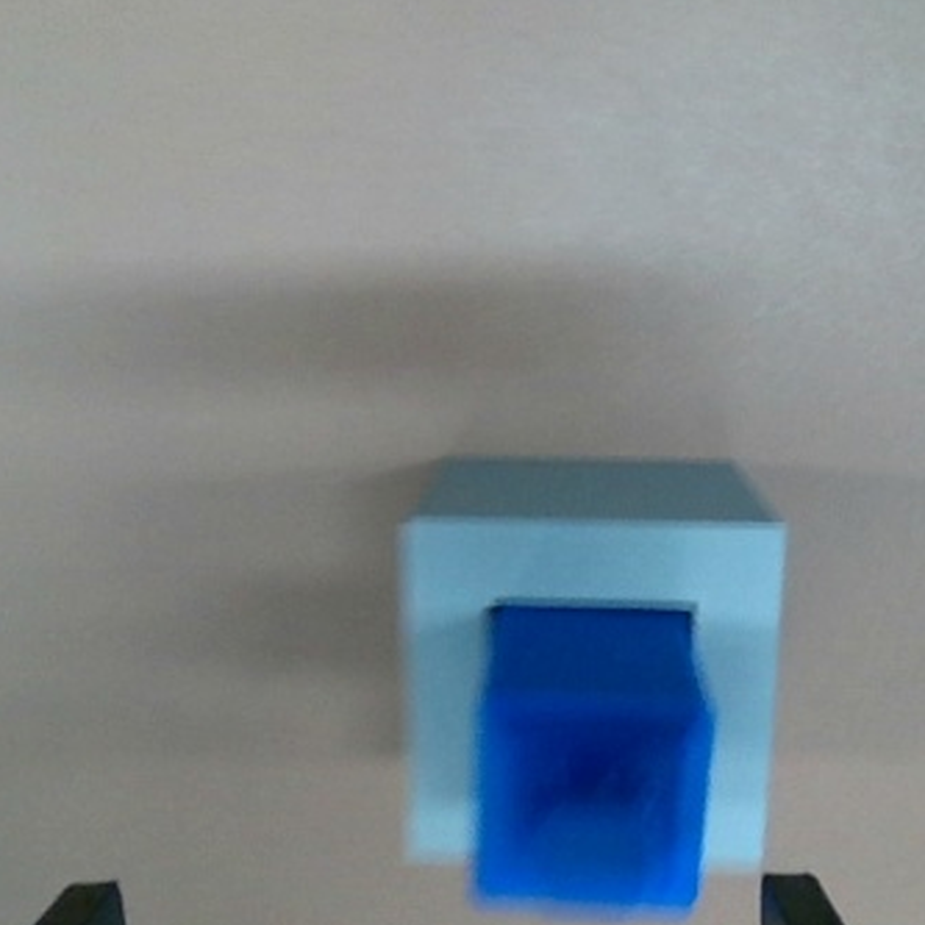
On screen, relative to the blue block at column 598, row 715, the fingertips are lower.
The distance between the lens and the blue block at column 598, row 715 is 21 centimetres.
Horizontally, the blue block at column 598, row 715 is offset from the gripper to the right.
